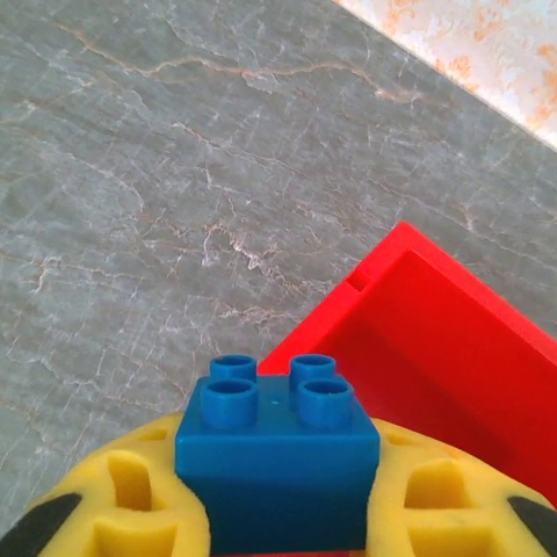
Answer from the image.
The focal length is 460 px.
[request] Determine whether the carried blue brick at pixel <276, 447> is within 10 millimeters of the end-effector fingertips.
[reply] No.
